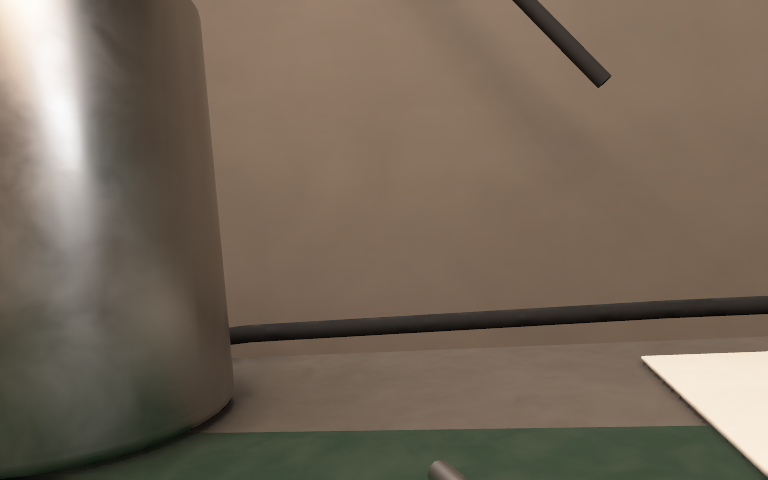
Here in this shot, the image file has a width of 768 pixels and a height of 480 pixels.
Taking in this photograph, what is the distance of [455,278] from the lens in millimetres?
1286

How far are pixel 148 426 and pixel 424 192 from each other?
93.4 cm

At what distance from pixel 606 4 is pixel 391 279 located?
0.76 meters

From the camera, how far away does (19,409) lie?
39.5 centimetres

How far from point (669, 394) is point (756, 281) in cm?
88.3

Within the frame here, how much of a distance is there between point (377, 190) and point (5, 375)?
97.2 centimetres

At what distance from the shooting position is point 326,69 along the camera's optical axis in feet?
4.32

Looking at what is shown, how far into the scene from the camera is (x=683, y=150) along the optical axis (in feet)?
3.90

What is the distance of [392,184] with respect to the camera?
1302 mm

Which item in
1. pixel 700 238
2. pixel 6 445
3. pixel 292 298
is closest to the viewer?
pixel 6 445

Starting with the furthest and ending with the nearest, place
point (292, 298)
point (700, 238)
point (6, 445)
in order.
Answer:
1. point (292, 298)
2. point (700, 238)
3. point (6, 445)

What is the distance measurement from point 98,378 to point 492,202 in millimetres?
983

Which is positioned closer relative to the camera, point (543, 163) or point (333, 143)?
point (543, 163)

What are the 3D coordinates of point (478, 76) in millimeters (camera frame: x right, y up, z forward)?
(211, 366, 1256)

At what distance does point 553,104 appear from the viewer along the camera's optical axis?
1.23 meters

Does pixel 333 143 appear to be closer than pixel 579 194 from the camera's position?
No

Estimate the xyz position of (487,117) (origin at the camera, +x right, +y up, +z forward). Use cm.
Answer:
(23.2, 27.4, 125.7)

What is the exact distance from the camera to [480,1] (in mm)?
1248

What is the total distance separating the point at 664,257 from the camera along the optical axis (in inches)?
47.45

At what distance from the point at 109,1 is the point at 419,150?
0.91 m

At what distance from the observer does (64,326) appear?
15.84 inches

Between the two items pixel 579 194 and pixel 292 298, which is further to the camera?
pixel 292 298

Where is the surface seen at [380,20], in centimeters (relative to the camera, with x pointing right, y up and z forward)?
(-0.8, 50.4, 128.9)
